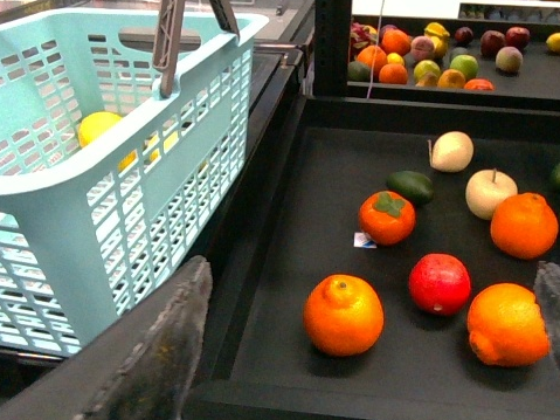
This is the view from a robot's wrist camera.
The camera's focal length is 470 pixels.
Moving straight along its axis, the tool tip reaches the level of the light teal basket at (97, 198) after 0.161 m.
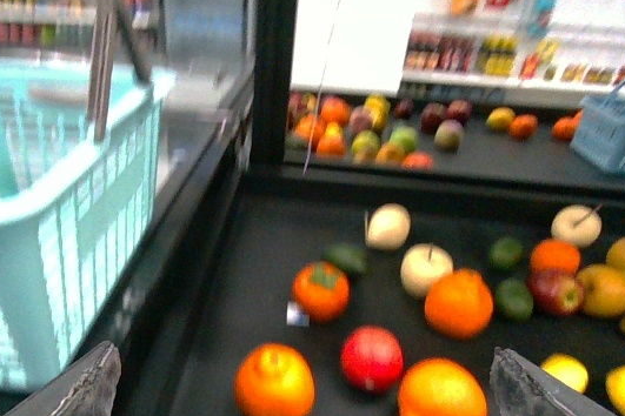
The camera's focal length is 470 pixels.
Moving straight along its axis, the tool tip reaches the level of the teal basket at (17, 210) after 0.166 m.
